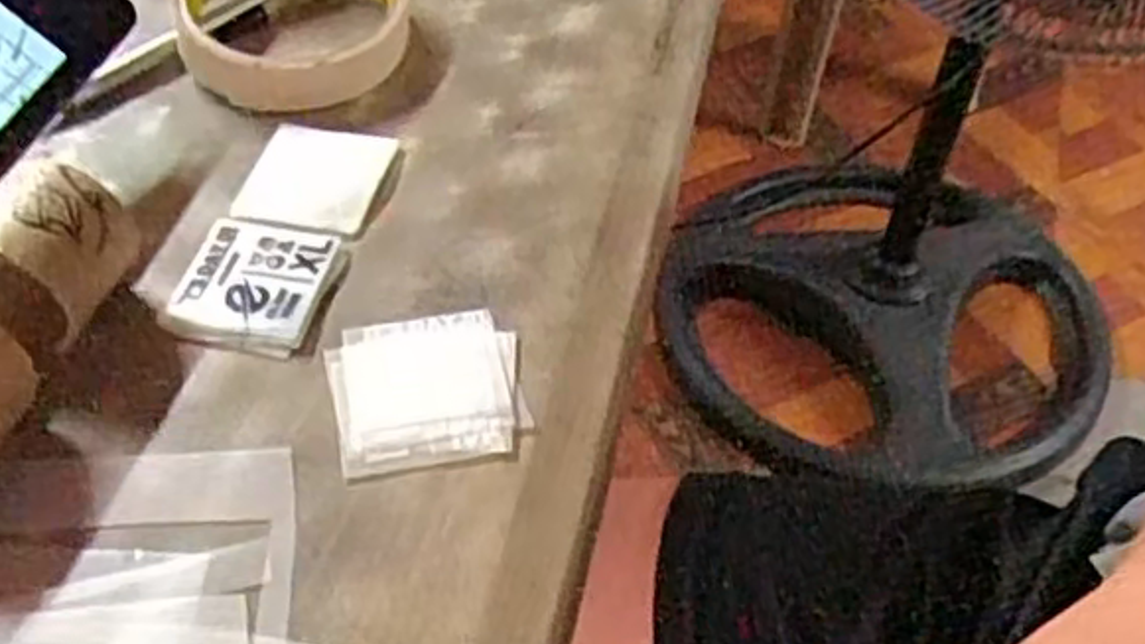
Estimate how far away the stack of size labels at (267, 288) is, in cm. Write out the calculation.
Opposite edges: (164, 322), (347, 248)
Real size: about 6.1 cm
Apparent size = sqrt((347 - 164)^2 + (322 - 248)^2) = 197 px
Focal length: about 1180 px
Distance from the camera = focal length * real size / apparent size = 1180 * 6.1 / 197 = 36.5 cm
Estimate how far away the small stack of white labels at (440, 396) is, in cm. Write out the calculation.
Opposite edges: (332, 408), (519, 380)
Real size: about 5.3 cm
Apparent size = sqrt((519 - 332)^2 + (408 - 380)^2) = 189 px
Distance from the camera = focal length * real size / apparent size = 1180 * 5.3 / 189 = 33.1 cm
